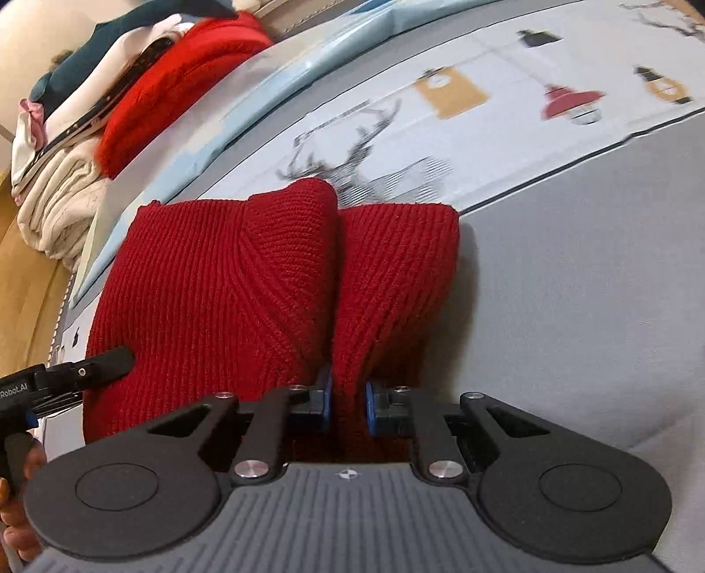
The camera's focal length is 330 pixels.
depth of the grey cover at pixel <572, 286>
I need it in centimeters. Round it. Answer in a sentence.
The depth of the grey cover at pixel <572, 286> is 18 centimeters.

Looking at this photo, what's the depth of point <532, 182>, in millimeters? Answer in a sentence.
Seen from the camera, point <532, 182> lies at a depth of 220 millimeters.

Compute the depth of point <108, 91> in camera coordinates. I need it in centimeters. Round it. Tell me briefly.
The camera sees point <108, 91> at a depth of 61 centimeters.

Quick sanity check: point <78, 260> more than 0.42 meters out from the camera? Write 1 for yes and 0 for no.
1

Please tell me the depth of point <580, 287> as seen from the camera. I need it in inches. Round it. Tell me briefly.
From the lens, point <580, 287> is about 7 inches away.

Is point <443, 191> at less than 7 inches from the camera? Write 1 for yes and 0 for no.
0

